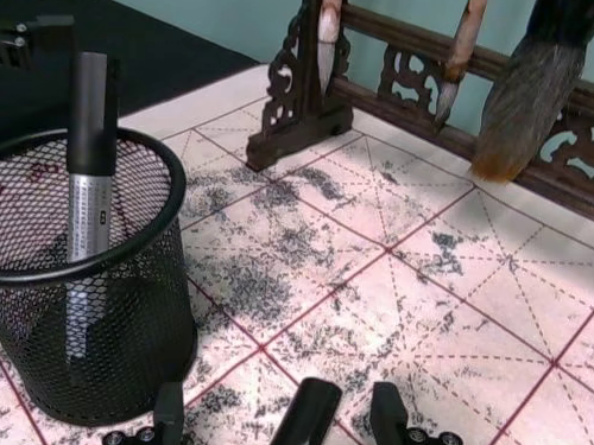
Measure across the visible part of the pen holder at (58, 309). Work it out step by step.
Real span: about 12.2 cm
Edges: (45, 133), (68, 422)
Span in the image = sqrt((68 - 45)^2 + (422 - 133)^2) = 290 px
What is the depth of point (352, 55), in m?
0.399
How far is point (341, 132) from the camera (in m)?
0.374
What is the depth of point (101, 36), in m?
0.539
